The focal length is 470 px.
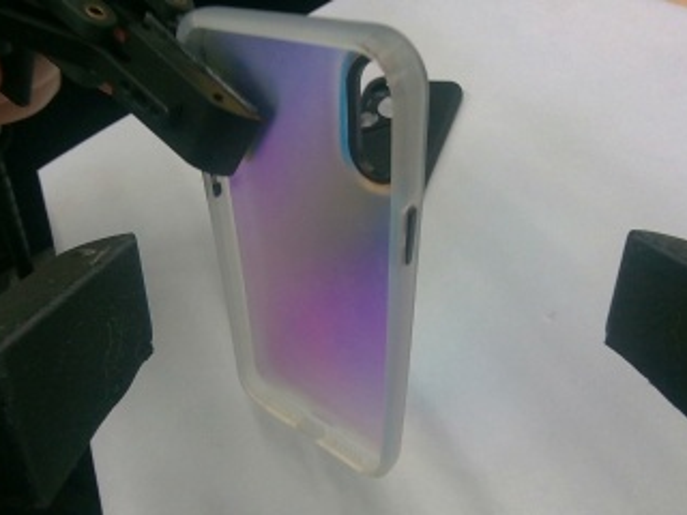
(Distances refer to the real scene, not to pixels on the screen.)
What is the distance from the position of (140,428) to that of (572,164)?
298mm

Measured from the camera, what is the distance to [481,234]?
273 mm

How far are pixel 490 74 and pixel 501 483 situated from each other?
0.941ft

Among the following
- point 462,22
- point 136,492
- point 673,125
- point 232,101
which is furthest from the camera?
point 462,22

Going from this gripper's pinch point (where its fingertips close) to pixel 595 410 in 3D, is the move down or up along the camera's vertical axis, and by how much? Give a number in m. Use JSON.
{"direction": "down", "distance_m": 0.061}

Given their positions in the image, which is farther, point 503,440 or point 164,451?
point 164,451

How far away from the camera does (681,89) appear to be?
29.5cm

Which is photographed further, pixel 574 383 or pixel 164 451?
pixel 164 451

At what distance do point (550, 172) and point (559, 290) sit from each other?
8.4 centimetres

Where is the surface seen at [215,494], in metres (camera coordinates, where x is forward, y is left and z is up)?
(0.229, 0.063, -0.117)

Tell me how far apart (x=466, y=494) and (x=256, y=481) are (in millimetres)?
100

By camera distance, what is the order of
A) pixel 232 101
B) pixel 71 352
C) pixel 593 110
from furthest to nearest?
1. pixel 593 110
2. pixel 232 101
3. pixel 71 352

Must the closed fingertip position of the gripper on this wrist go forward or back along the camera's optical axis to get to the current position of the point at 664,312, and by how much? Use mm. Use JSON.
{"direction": "back", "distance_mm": 37}

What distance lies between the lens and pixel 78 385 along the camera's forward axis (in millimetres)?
64

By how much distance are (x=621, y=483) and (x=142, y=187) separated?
14.82 inches

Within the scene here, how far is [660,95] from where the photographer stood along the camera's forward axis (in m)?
0.297

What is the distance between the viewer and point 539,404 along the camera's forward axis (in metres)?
0.212

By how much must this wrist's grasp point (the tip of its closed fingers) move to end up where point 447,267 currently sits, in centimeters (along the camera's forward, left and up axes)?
(15.4, -5.0, 0.1)

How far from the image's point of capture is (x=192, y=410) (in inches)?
10.19

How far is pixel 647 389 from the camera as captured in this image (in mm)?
204

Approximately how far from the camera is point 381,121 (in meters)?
0.338

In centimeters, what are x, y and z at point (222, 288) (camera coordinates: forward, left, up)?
(30.3, 7.9, -2.0)

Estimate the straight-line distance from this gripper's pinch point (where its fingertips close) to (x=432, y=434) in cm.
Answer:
13.4

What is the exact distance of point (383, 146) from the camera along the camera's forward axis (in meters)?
0.323

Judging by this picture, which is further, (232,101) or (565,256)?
(565,256)

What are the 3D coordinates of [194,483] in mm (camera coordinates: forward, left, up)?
(235, 75, -114)

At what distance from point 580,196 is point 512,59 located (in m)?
0.146
